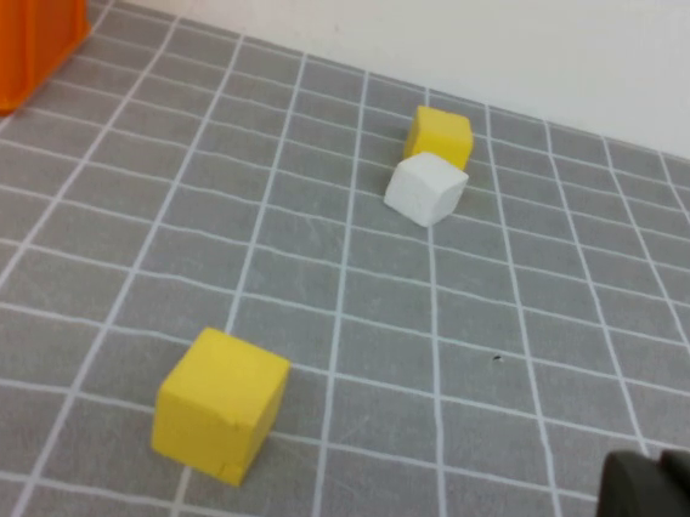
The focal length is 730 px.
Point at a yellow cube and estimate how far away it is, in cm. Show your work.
Position in the image: (219, 399)
Edges: (190, 465), (244, 343)
Span in pixels = sqrt((244 - 190)^2 + (465 - 343)^2) = 133 px
Real span ≈ 4.9 cm
Distance from the camera = focal length * real span / span in pixels = 730 * 4.9 / 133 = 26.9 cm
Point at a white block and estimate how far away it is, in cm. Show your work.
Position in the image: (426, 187)
Edges: (394, 173), (456, 204)
Span in pixels = sqrt((456 - 394)^2 + (204 - 173)^2) = 69 px
Real span ≈ 4.3 cm
Distance from the camera = focal length * real span / span in pixels = 730 * 4.3 / 69 = 45.5 cm
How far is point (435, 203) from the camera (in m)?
0.425
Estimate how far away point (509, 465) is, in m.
0.314
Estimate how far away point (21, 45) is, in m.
0.400
